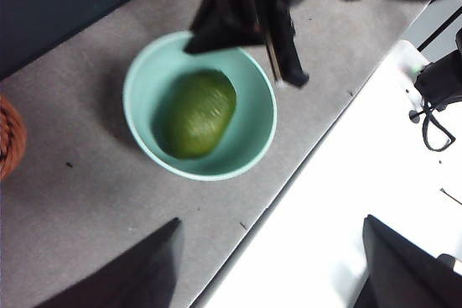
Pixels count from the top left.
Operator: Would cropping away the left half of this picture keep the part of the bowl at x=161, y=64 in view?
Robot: no
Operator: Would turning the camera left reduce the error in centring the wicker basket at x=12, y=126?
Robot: yes
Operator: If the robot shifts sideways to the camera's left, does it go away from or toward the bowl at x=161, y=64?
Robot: toward
